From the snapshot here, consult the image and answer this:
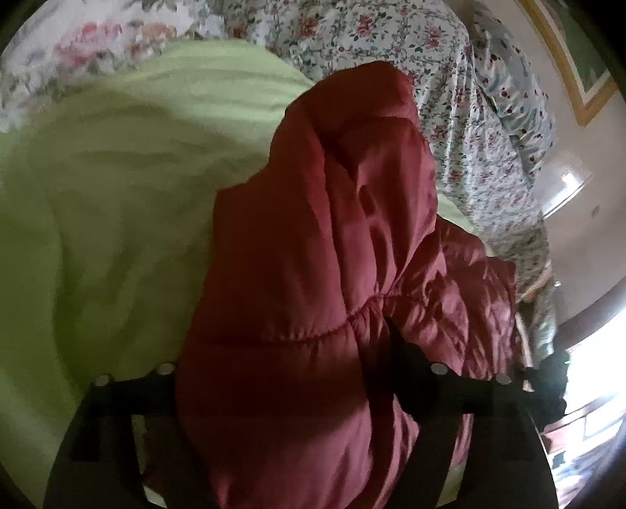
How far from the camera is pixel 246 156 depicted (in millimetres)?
243

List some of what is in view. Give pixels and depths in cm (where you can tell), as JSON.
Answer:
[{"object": "bright window", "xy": [599, 372]}, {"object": "light green bed sheet", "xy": [102, 204], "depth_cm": 13.2}, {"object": "dark red quilted puffer jacket", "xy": [321, 251], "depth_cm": 8.7}]

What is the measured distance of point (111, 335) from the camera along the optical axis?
0.108 meters

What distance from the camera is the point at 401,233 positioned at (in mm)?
115

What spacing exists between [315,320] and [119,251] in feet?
0.463

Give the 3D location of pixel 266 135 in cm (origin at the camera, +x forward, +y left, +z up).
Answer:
(27.7, 4.5, 15.3)

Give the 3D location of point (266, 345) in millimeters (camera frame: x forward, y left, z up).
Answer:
(79, 12, -31)

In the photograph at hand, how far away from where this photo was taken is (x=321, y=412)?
0.071 metres

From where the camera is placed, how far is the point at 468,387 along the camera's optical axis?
0.058 metres

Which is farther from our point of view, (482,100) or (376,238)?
(482,100)

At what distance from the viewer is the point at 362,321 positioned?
99 millimetres

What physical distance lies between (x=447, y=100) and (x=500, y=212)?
1.623 feet

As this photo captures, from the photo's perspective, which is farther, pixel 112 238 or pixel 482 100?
pixel 482 100

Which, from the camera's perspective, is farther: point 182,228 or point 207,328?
point 182,228

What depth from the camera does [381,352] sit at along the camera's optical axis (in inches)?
3.79

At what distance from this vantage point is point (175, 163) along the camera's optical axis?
0.186 m

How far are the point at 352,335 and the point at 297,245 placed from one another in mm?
42

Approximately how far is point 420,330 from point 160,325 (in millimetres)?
160
